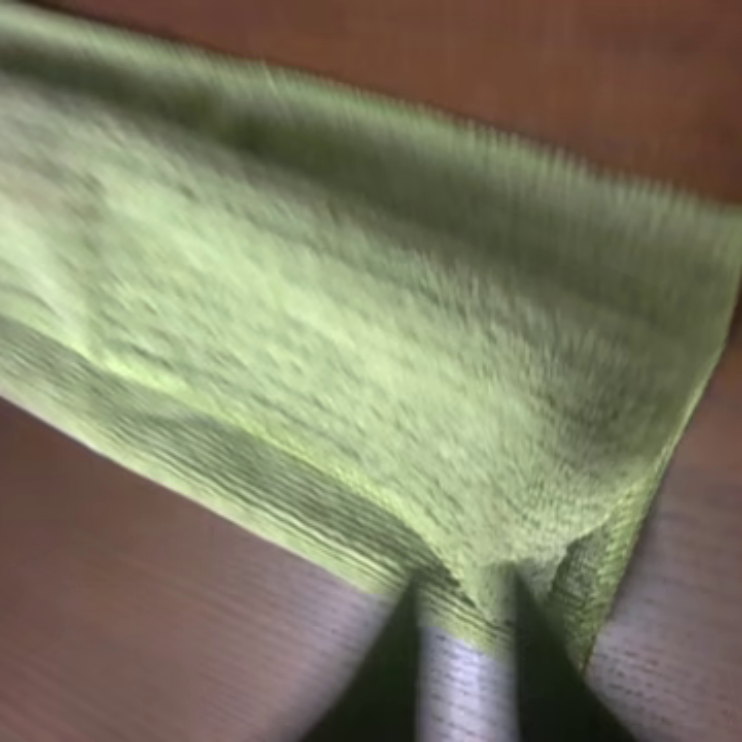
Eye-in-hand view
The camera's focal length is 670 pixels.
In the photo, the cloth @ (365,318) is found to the left of the gripper.
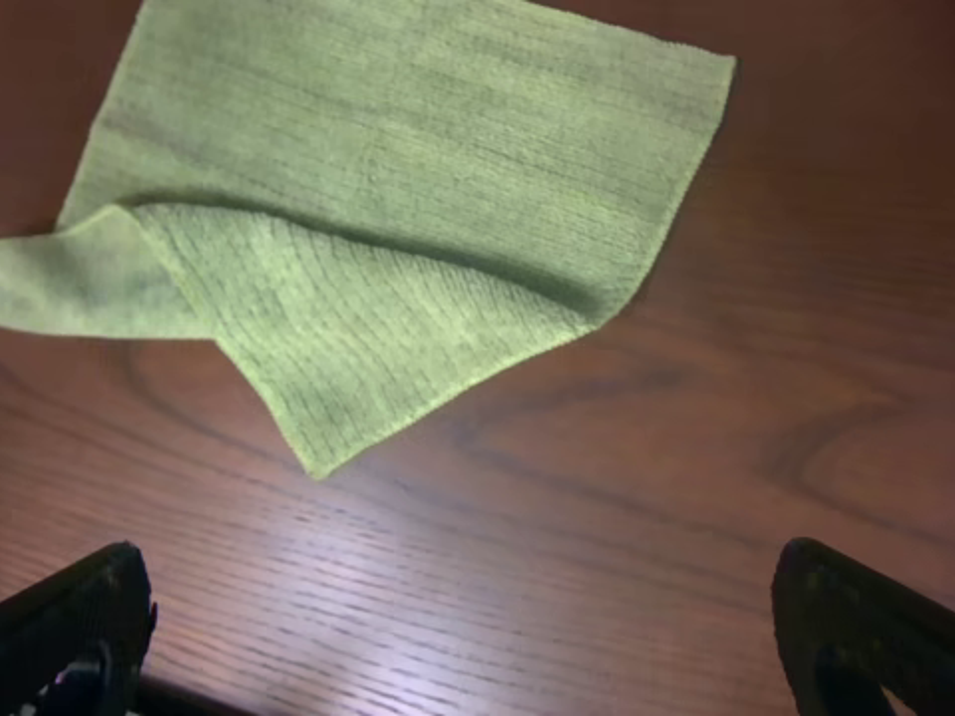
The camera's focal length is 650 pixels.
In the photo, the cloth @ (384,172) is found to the left of the gripper.
